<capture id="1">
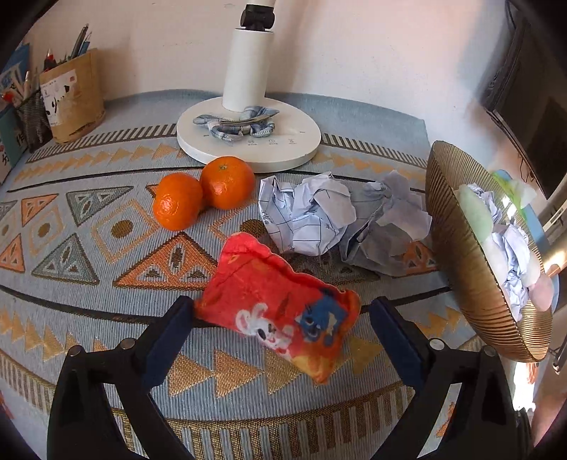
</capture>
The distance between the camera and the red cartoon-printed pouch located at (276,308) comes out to 0.101 m.
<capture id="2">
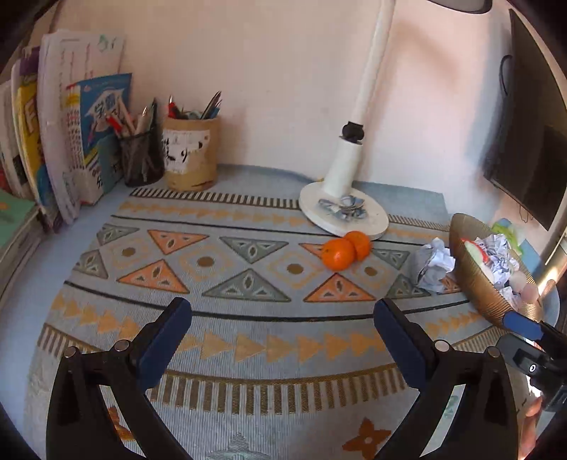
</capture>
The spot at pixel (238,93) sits 0.318 m from the camera.
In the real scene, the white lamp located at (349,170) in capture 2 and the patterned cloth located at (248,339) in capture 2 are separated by 0.293 m, point to point.
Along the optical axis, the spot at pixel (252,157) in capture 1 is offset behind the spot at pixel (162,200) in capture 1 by 0.058 m.
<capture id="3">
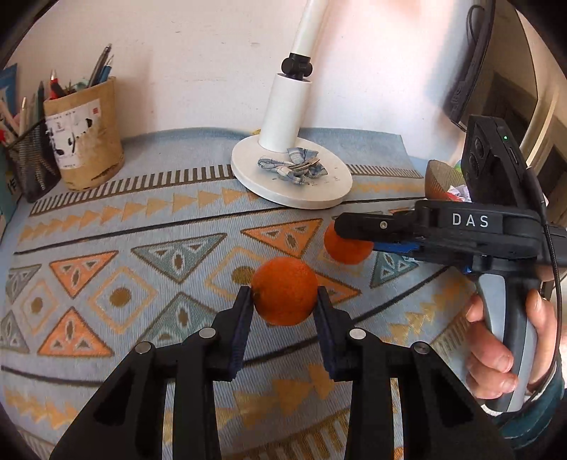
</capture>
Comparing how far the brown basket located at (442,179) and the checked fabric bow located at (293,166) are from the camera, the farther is the brown basket.
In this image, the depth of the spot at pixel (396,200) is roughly 0.304 m.
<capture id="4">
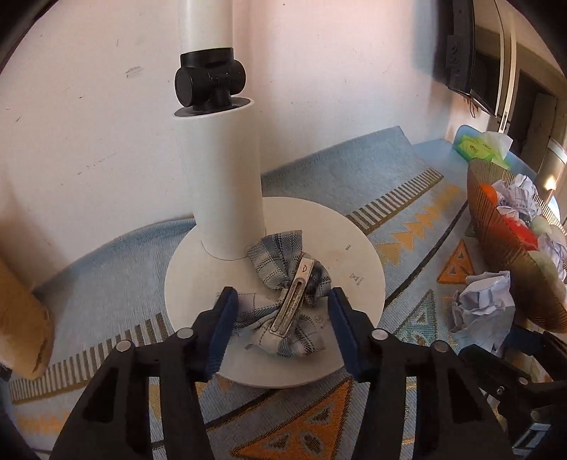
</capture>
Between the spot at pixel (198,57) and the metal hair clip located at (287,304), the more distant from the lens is the metal hair clip located at (287,304).
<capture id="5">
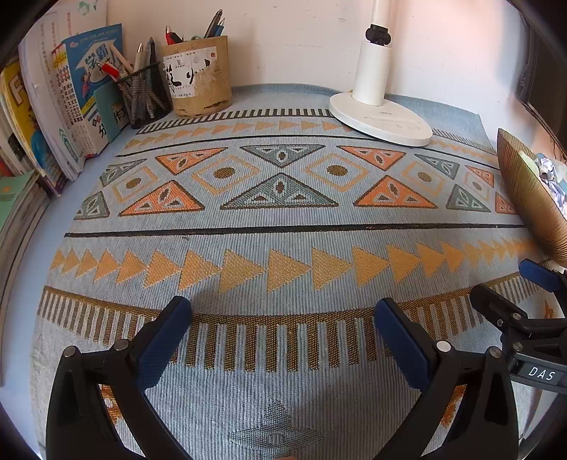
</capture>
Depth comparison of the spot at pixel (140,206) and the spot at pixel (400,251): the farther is the spot at pixel (140,206).
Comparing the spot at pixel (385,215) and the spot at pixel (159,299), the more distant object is the spot at pixel (385,215).
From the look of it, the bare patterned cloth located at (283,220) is 0.152 m from the camera.
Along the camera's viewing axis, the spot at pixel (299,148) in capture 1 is 0.196 m out.
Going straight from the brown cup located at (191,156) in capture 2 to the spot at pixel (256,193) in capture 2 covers 0.128 m.
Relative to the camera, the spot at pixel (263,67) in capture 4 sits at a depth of 0.149 m.
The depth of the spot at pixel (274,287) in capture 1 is 0.107 m.
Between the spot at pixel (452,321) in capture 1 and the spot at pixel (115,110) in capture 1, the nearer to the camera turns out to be the spot at pixel (452,321) in capture 1.
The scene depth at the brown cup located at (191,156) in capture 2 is 0.294 m.
